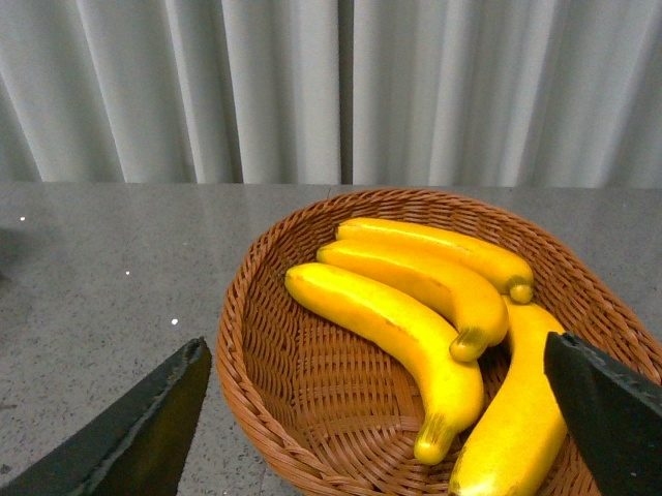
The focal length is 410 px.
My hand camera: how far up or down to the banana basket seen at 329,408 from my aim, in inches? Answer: In the tool frame, the up-or-down offset from the tool line to the banana basket is 6 inches down.
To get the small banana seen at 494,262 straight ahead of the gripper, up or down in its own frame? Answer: In the tool frame, the vertical direction toward the small banana seen at 494,262 is down.
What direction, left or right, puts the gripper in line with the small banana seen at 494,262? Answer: From the hand's current position, the small banana seen at 494,262 is to the right.
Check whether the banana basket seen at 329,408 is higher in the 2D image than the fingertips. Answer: No.
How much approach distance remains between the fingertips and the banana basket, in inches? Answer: The approach depth from the fingertips to the banana basket is about 4 inches.
